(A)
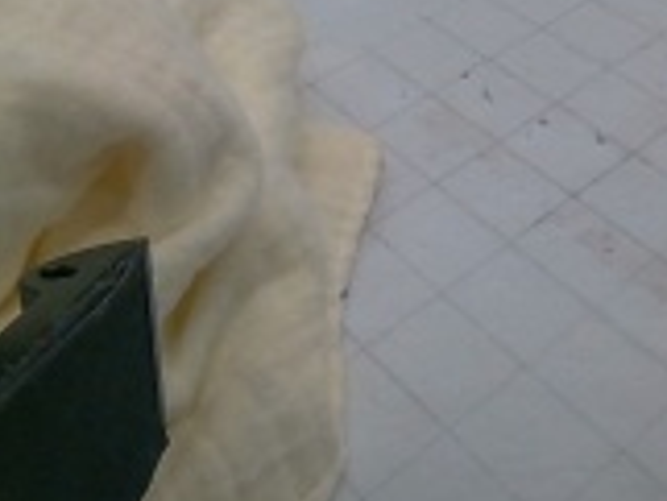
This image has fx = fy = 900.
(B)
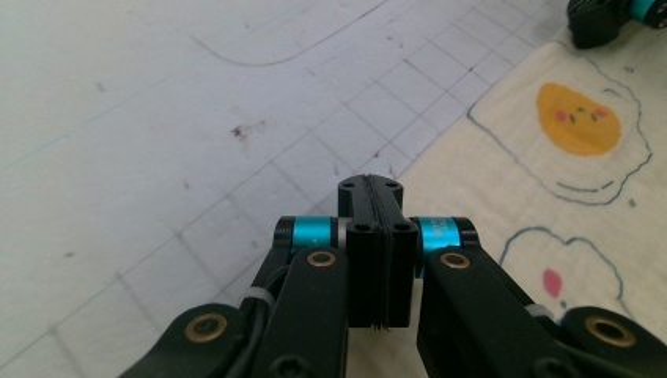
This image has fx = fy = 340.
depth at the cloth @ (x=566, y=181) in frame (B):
13.8 centimeters
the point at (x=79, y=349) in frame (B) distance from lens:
9.2 centimeters
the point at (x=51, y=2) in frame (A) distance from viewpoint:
14.0 centimeters
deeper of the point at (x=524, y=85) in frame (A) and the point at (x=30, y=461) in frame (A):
the point at (x=524, y=85) in frame (A)
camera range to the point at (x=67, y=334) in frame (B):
9.3 centimeters
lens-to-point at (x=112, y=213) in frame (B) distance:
11.1 centimeters
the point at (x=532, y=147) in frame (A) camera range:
20.9 centimeters
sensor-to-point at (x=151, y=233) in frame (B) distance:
10.9 centimeters
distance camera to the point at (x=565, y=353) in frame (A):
16.8 centimeters
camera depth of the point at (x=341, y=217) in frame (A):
19.6 centimeters
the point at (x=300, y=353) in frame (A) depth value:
15.8 centimeters
